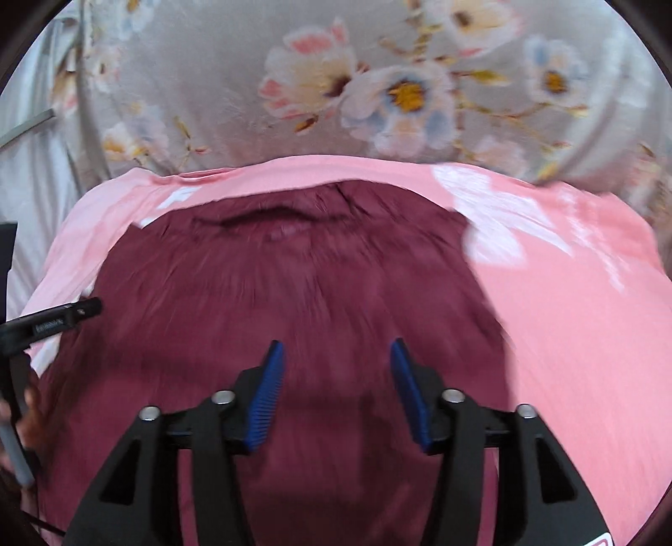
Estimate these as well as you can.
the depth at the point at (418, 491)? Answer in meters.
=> 0.101
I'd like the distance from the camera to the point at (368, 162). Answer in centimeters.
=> 45.4
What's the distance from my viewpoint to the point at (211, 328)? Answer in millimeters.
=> 211
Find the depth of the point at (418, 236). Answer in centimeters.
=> 26.2
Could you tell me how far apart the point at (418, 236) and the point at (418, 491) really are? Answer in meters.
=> 0.231
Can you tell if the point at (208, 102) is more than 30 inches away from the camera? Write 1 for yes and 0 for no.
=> 0
